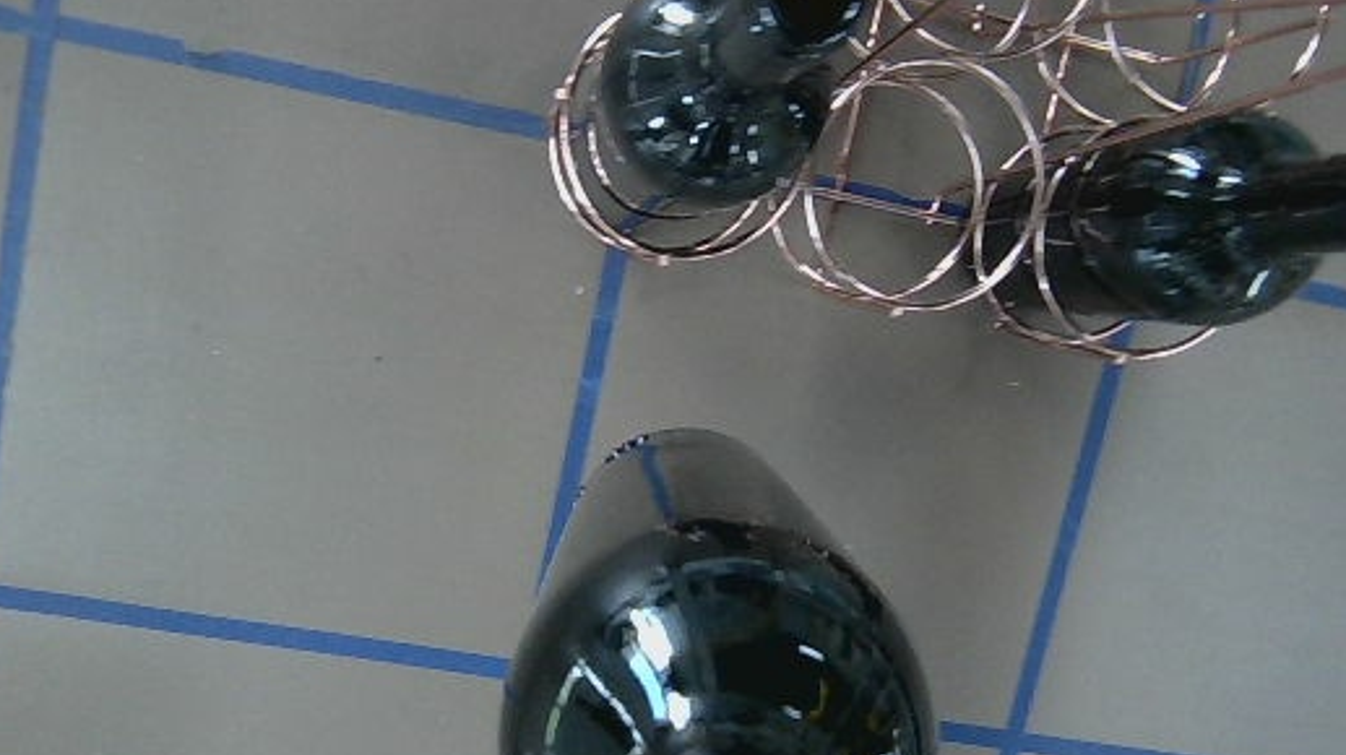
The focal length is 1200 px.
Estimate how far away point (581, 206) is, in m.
0.471
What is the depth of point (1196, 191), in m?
0.376
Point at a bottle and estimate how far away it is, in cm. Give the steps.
Pixel: (1196, 225)
Opposite edges: (1260, 113), (1260, 313)
Size in the image = 313 − 113 = 200 px
Actual size ≈ 6.3 cm
Depth = focal length × actual size / size in the image = 1200 × 6.3 / 200 = 37.8 cm
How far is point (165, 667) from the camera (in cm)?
52.9
